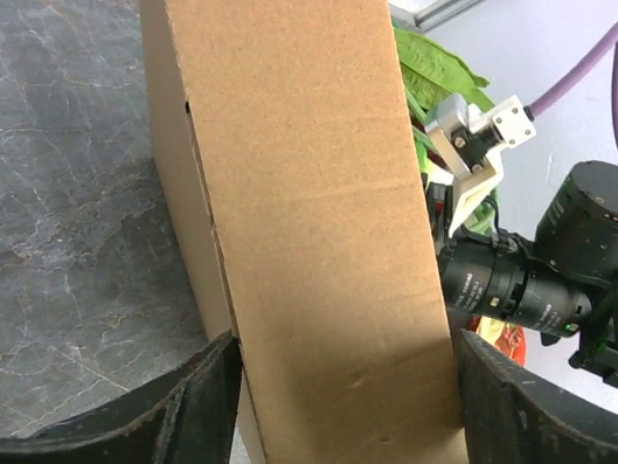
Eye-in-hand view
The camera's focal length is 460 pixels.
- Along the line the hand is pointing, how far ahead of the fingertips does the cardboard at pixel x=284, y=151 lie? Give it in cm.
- 2.1 cm more.
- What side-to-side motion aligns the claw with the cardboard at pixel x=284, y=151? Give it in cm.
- For the cardboard at pixel x=284, y=151: 1.7 cm to the left.
